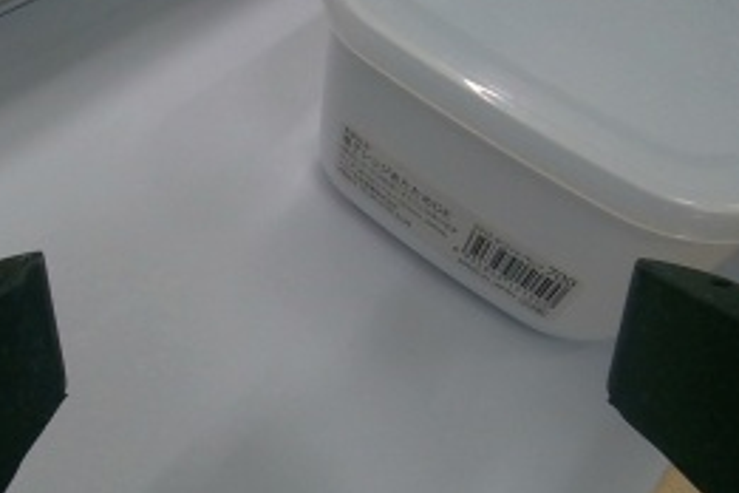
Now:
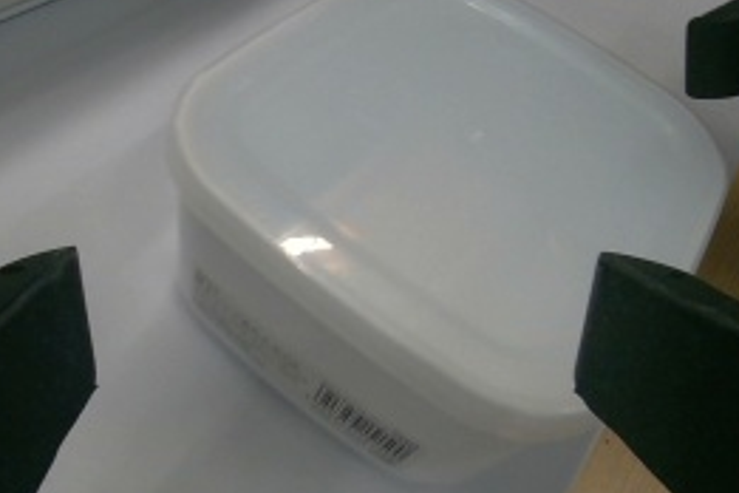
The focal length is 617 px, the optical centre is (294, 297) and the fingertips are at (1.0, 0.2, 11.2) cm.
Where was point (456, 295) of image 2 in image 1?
[622, 106]
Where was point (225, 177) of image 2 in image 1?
[384, 9]
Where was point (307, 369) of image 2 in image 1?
[459, 213]
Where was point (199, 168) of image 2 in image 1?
[360, 1]
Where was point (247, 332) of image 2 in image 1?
[396, 187]
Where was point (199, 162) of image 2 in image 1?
out of view
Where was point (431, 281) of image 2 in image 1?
[595, 95]
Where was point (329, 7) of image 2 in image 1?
out of view
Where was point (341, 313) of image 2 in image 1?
[504, 126]
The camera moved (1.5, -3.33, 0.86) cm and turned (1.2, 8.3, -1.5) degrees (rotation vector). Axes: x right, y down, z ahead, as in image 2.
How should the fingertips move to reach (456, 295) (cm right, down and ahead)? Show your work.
Match in image 1: (622, 106)
Lens distortion: small
Corrected for the turn = (622, 106) rotated by (-1.2, -8.3, 1.5) degrees = (518, 138)
Parallax in y = 138 - 295 = -157 px
Pixels from centre = 138 - 297 = -159 px
Depth = (focal length * move down - pixels from centre * move ahead) / parallax = (617 * (-3.33) - (-159) * 0.86) / (-157) = (-2054.61 - (-136.74)) / (-157) = -1917.87 / (-157) = 12.2 cm
Right of the camera = (x - centre x) * depth / focal length = (456 - 294) * 12.2 / 617 = 3.2 cm
Down from the camera = (y - centre y) * depth / focal length = (295 - 297) * 12.2 / 617 = 0.0 cm
Offset = (right, down, depth) - fingertips = (3.2, 0.0, 12.2) - (1.0, 0.2, 11.2) = (2.2, -0.2, 1.0) cm
Between the fingers? maybe
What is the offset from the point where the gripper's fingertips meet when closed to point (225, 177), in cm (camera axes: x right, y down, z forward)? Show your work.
Match in image 1: (384, 9)
Lens distortion: small
Corrected for the turn = (384, 9) rotated by (-1.2, -8.3, 1.5) degrees = (301, 29)
Parallax in y = 29 - 177 = -148 px
Pixels from centre = 29 - 297 = -268 px
Depth = (focal length * move down - pixels from centre * move ahead) / parallax = (617 * (-3.33) - (-268) * 0.86) / (-148) = (-2054.61 - (-230.48)) / (-148) = -1824.13 / (-148) = 12.3 cm
Right of the camera = (x - centre x) * depth / focal length = (225 - 294) * 12.3 / 617 = -1.4 cm
Down from the camera = (y - centre y) * depth / focal length = (177 - 297) * 12.3 / 617 = -2.4 cm
Offset = (right, down, depth) - fingertips = (-1.4, -2.4, 12.3) - (1.0, 0.2, 11.2) = (-2.4, -2.6, 1.1) cm
Between the fingers? no
